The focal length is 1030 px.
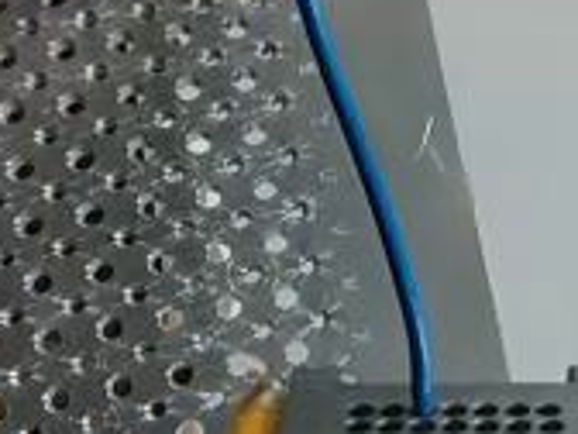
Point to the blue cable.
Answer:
(369, 180)

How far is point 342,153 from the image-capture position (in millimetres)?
377

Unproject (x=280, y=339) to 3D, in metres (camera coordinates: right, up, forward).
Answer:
(-0.003, -0.042, 0.362)

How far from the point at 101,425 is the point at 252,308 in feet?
0.207

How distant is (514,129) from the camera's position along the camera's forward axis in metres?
0.387

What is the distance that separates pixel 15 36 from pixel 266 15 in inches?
3.42

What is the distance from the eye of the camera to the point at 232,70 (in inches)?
15.08

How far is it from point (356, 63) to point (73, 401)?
0.507 ft

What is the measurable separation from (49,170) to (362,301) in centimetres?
11.6

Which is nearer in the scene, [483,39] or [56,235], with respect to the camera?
[56,235]

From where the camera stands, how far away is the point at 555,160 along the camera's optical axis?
15.13 inches

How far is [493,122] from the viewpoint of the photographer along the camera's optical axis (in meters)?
0.387

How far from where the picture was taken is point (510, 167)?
383 millimetres

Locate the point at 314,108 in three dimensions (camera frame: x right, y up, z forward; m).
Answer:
(0.010, 0.039, 0.381)

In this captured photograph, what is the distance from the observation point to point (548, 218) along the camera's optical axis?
0.379 metres

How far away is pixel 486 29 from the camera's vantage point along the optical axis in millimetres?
396

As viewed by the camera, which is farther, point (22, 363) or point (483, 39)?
point (483, 39)
